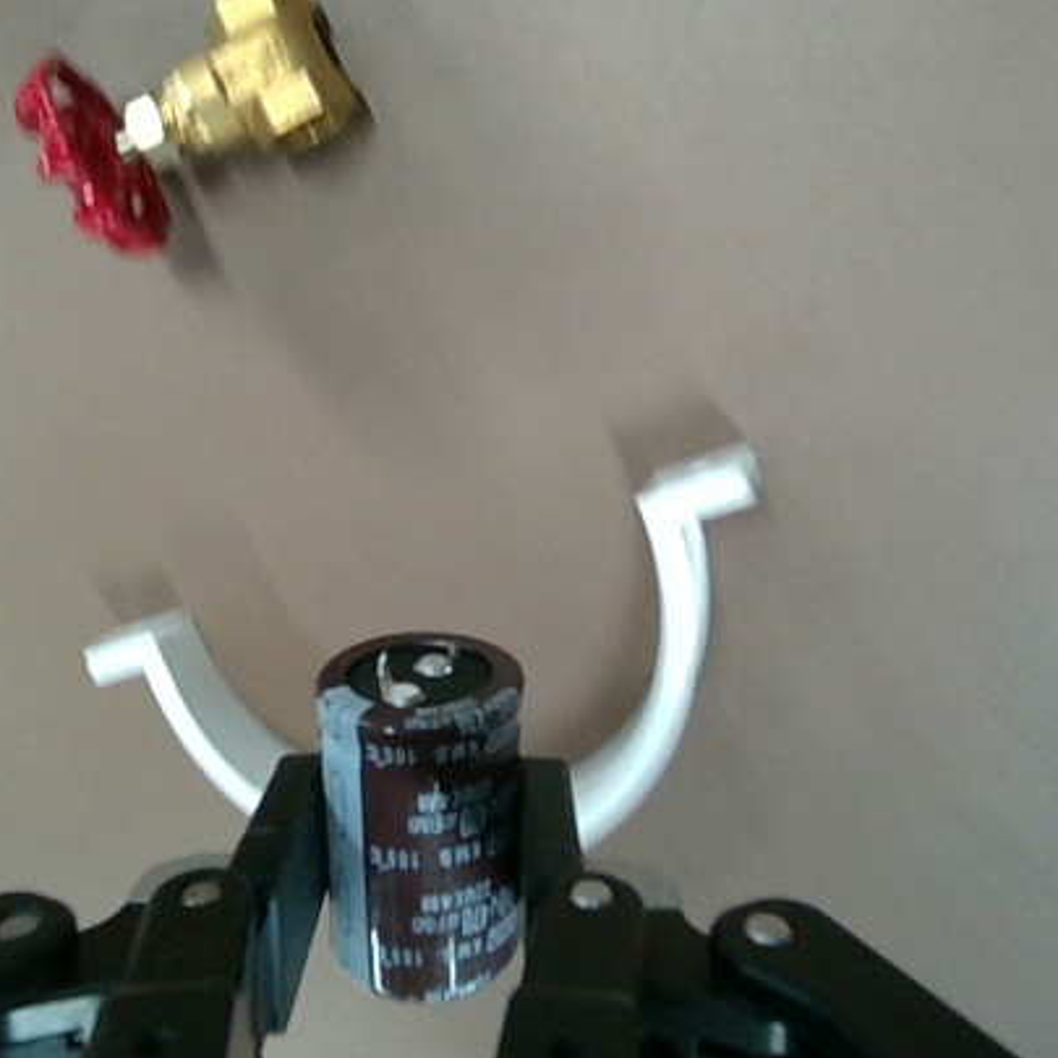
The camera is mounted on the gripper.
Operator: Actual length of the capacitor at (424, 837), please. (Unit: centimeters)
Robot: 5.2 cm.
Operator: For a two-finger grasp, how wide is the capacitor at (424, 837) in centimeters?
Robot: 2.8 cm.
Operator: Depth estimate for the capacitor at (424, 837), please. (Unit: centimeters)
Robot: 13.8 cm.
